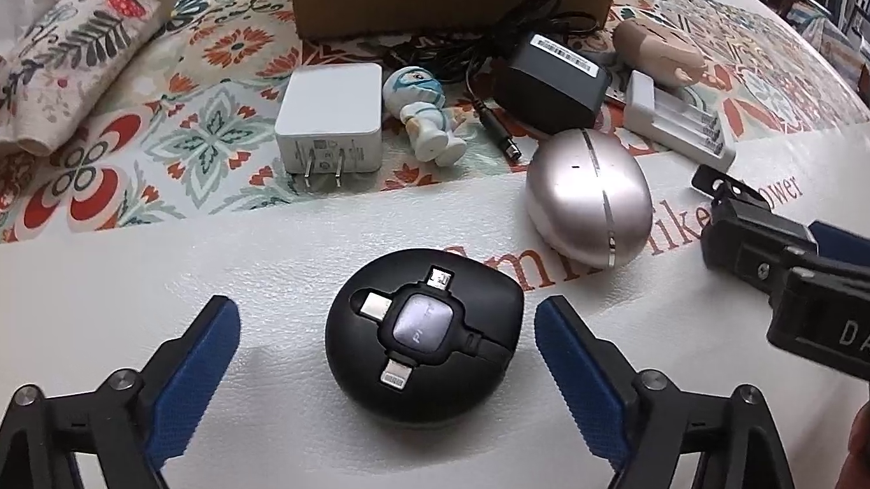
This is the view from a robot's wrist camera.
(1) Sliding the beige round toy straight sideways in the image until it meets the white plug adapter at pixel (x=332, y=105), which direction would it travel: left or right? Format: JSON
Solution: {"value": "left"}
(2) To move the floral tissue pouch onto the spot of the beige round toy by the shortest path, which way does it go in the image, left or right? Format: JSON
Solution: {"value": "right"}
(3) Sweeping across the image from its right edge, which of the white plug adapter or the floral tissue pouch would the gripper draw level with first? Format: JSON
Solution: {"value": "the white plug adapter"}
